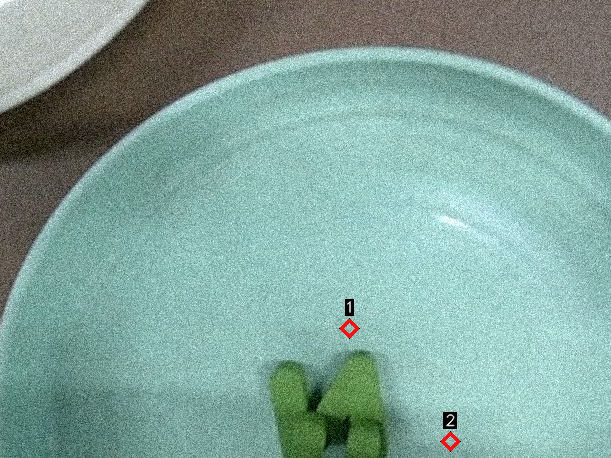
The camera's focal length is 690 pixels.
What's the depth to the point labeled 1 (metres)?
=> 0.195
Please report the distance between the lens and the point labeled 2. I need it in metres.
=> 0.196
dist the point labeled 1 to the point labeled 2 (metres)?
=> 0.046
